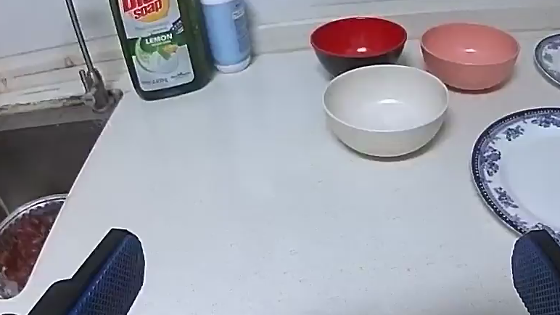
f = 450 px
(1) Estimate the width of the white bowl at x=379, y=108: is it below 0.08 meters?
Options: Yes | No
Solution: No
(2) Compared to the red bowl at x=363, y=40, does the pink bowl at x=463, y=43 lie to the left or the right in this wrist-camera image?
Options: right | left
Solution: right
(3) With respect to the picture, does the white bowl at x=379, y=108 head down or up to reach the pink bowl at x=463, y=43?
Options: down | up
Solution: up
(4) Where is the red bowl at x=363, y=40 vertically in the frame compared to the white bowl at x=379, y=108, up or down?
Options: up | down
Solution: up
